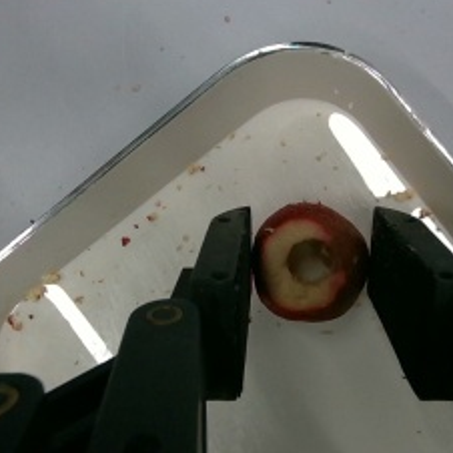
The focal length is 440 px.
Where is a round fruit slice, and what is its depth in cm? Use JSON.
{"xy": [311, 251], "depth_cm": 8.5}
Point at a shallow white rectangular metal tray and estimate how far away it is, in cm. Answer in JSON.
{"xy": [297, 129], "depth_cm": 12.2}
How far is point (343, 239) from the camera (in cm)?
8.3
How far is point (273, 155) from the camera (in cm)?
12.3
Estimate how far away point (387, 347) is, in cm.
11.4
